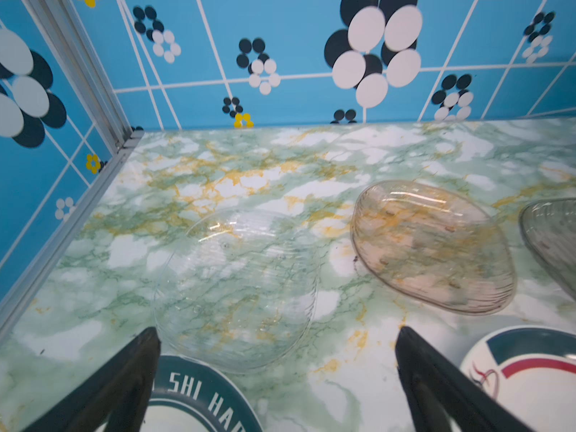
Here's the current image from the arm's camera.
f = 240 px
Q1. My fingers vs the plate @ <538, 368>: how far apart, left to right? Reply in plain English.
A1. The side-to-side move that centers the gripper on the plate @ <538, 368> is 19.9 centimeters right.

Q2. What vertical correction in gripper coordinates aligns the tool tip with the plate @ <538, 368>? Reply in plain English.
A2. In the gripper's own frame, the vertical correction needed to align with the plate @ <538, 368> is 9.8 centimeters down.

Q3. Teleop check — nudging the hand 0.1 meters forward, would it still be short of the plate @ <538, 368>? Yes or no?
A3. No

